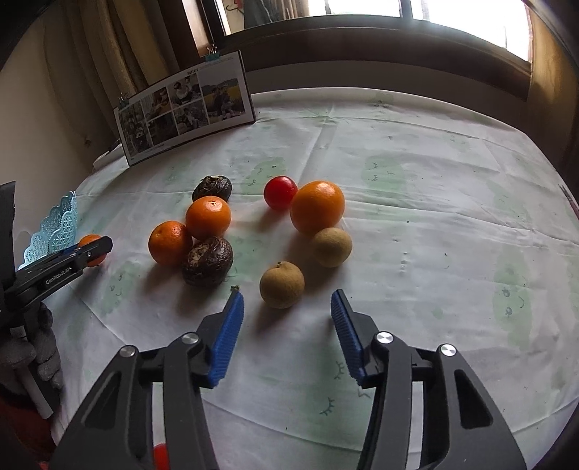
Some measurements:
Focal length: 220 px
the spot at 320,193 depth value (millimeters) = 145
the spot at 417,280 depth value (millimeters) = 125
the spot at 447,129 depth value (millimeters) = 243
the spot at 117,315 depth value (millimeters) = 147
the spot at 242,181 depth value (millimeters) = 231
